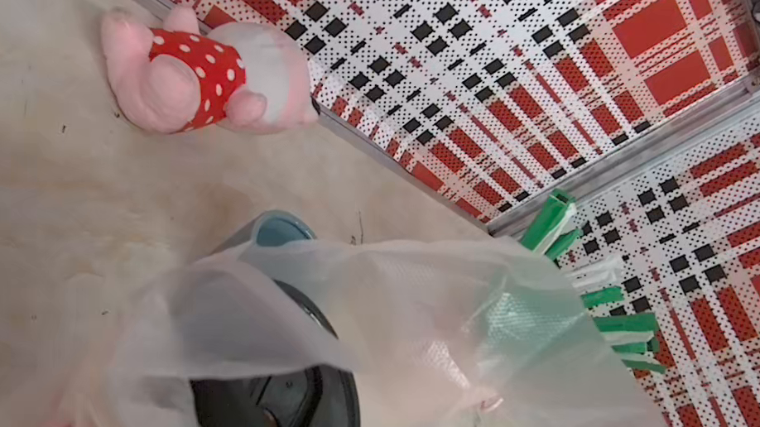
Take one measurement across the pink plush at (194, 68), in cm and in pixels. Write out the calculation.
Real size ≈ 16.2 cm
Edge pixels: (107, 68), (308, 70)
Apparent size = sqrt((308 - 107)^2 + (70 - 68)^2) = 201 px
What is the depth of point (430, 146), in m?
0.822
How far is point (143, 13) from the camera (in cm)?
49.1
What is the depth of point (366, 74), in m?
0.703
